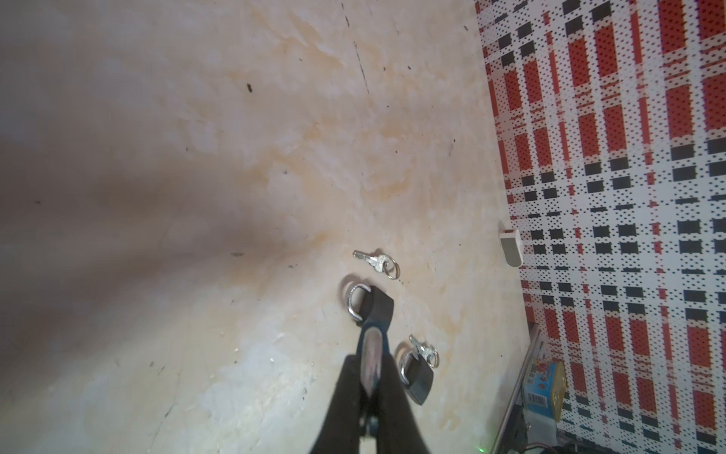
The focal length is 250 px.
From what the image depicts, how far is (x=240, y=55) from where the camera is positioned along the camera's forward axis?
15.6cm

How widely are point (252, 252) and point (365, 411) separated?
110mm

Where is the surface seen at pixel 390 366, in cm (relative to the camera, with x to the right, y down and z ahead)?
(0.7, 4.4, 8.5)

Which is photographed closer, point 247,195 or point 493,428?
point 247,195

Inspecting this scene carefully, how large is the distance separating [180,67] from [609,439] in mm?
911

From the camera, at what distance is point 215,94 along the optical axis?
14.4 cm

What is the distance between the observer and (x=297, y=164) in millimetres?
178

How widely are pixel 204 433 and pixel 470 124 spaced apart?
1.427 feet

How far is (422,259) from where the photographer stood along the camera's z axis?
27.8cm

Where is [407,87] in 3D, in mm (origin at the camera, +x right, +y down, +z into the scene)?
(42, -141, 282)

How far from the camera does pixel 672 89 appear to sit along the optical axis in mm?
374

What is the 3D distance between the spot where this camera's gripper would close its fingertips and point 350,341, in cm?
11.1

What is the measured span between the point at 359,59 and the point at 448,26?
224 mm

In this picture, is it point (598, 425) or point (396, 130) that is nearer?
point (396, 130)

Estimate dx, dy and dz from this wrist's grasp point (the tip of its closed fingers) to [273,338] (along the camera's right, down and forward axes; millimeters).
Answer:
(-58, 14, 62)

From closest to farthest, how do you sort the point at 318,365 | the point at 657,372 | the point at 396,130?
the point at 318,365
the point at 396,130
the point at 657,372

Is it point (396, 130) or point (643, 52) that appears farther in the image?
point (643, 52)

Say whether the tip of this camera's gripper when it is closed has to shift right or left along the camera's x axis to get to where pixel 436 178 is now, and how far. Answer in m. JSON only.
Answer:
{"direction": "right", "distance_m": 0.083}

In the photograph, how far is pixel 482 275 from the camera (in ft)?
1.269

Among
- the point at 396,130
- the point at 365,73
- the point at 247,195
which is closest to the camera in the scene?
the point at 247,195

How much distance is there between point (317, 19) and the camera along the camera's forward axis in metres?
0.201

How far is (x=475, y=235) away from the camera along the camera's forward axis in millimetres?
381

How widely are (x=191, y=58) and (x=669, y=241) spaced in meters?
0.657

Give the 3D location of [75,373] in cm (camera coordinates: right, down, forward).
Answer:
(-11.6, 5.5, 10.1)

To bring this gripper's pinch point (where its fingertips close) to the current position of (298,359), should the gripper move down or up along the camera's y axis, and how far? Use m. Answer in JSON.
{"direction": "down", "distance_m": 0.032}

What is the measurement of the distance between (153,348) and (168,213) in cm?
5.9

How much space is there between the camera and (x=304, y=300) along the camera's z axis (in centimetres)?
17.4
